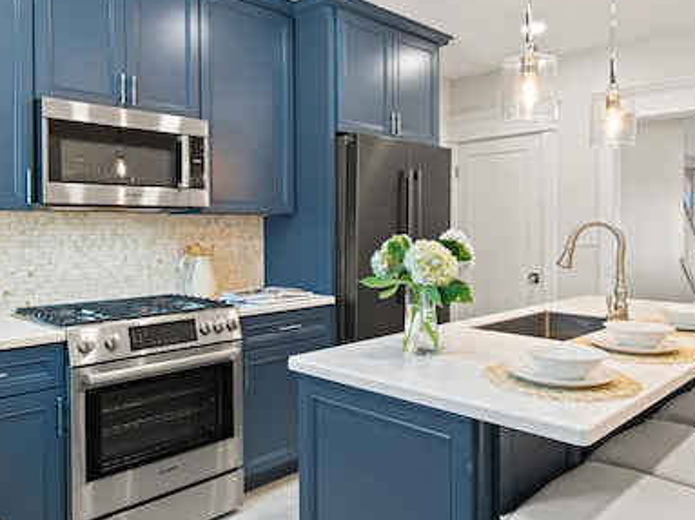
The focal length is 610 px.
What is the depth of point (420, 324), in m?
1.793
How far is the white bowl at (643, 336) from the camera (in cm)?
182.2
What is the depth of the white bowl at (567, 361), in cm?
142.9
